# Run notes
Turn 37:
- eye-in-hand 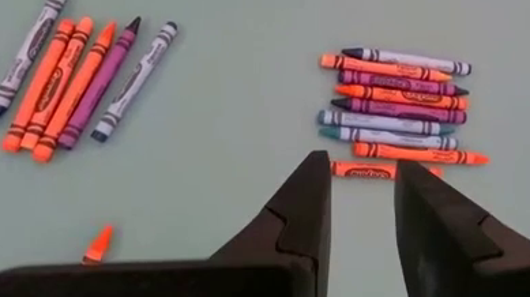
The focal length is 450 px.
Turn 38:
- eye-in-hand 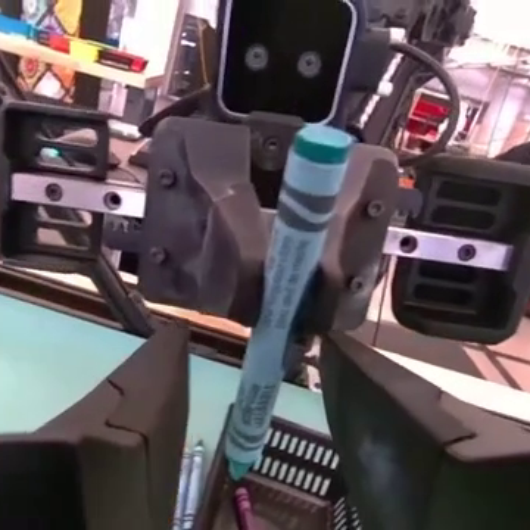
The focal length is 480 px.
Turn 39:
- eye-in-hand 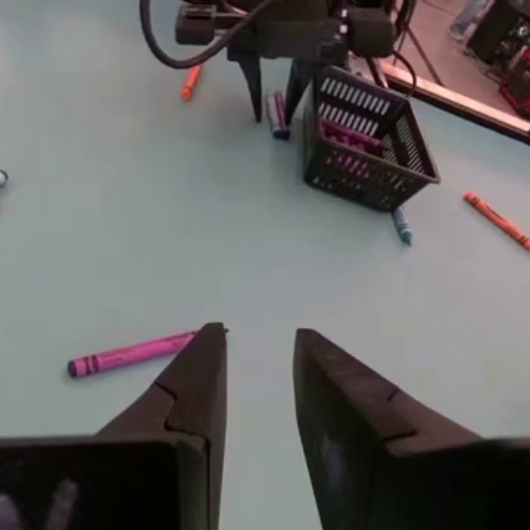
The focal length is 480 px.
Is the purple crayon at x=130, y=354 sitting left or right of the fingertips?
My answer: left.

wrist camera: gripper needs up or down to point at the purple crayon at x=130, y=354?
Nudge it down.

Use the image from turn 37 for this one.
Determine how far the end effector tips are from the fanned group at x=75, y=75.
Estimated at 22.6 cm.

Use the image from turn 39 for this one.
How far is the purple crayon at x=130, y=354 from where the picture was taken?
24.1 cm or so.

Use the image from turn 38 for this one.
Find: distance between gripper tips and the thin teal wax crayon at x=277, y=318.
approx 1.1 cm

